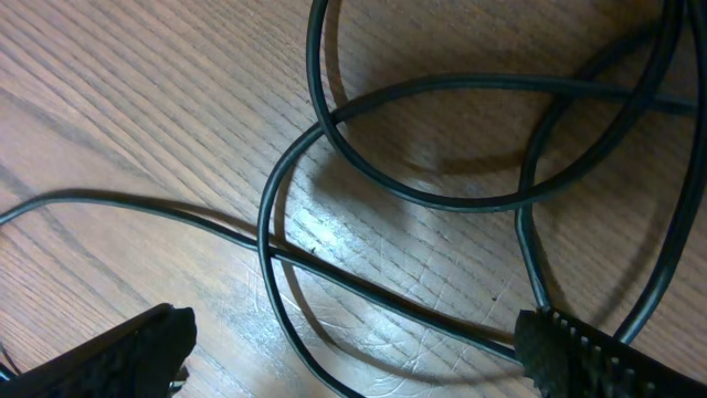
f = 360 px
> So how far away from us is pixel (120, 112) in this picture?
Looks like 152 mm.
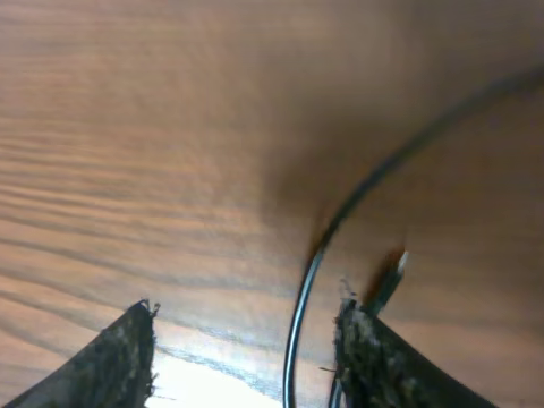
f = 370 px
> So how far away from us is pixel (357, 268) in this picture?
Looks like 172 mm.
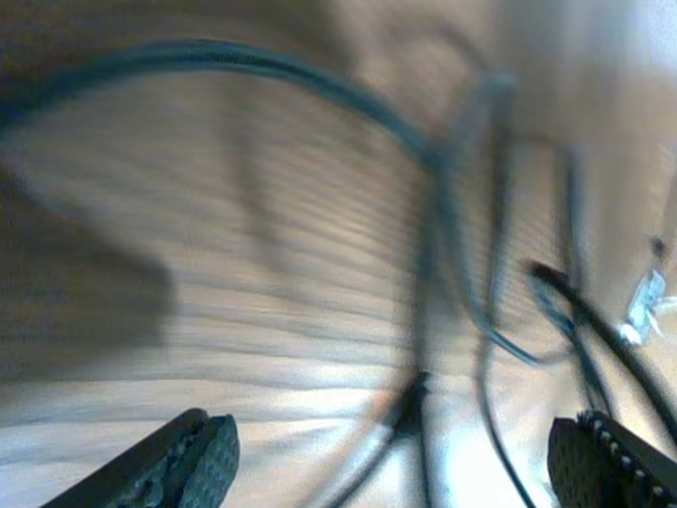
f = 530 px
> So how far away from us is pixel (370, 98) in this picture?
Looks like 134 mm.
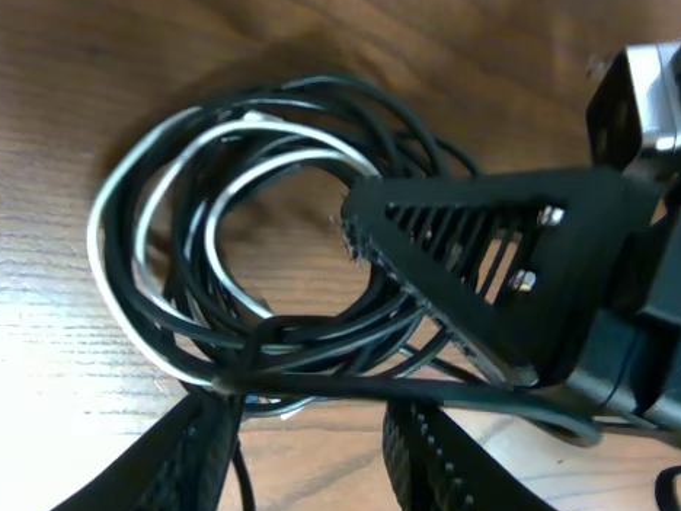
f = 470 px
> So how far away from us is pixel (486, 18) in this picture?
Looks like 241 mm.
